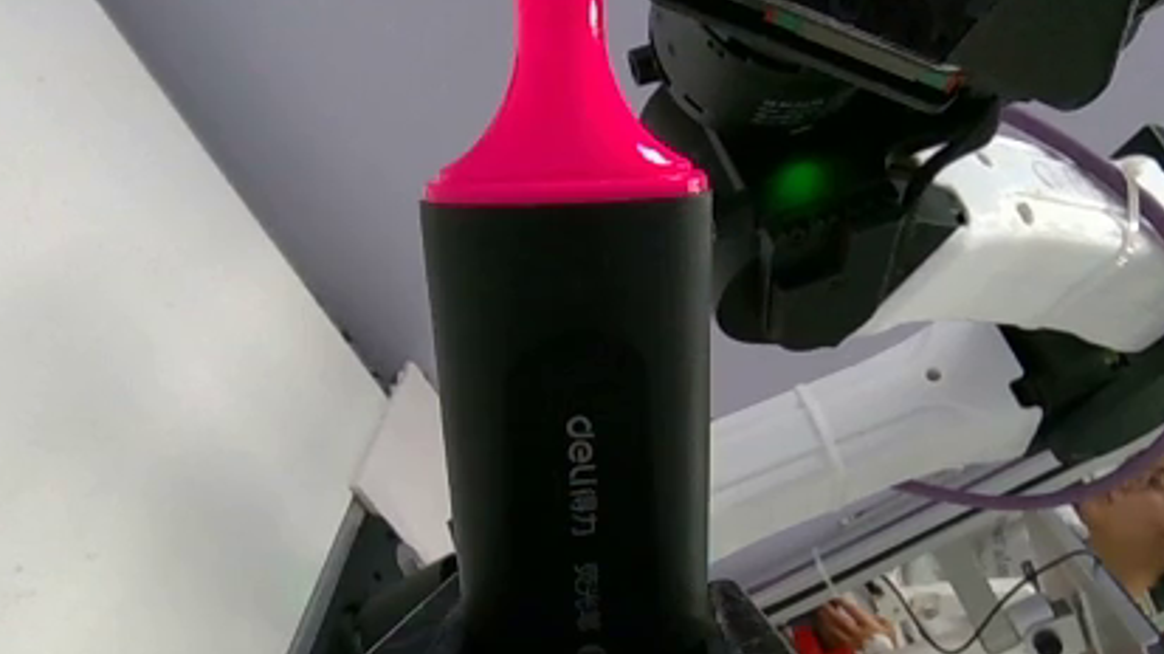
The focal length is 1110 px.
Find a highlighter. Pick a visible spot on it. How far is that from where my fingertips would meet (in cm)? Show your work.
Where the fingertips would meet: at (595, 593), depth ≈ 14.9 cm
Highlighter: at (570, 229), depth ≈ 9.8 cm
Ahead = object depth − fingertip depth = 9.8 − 14.9 = -5.1 cm
Right of the fingertips ≈ 0.0 cm
Down from the fingertips ≈ -3.8 cm
Total distance = √(ahead² + right² + down²) = √((-5.1)² + 0.0² + (-3.8)²) = 6.4 cm
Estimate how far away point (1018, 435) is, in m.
0.475
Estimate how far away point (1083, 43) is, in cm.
13.6
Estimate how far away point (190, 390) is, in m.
0.516
